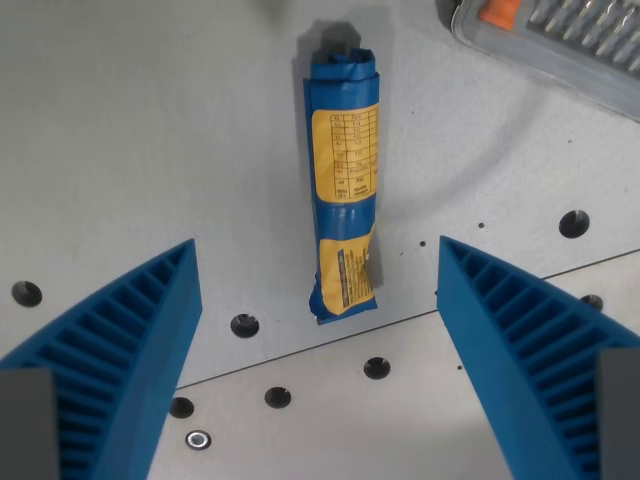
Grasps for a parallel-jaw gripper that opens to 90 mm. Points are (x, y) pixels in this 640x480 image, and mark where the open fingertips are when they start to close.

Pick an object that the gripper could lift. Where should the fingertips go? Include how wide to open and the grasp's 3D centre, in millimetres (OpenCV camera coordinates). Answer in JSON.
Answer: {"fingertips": [[292, 192], [393, 186]], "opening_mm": 57, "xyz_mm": [11, -32, 340]}

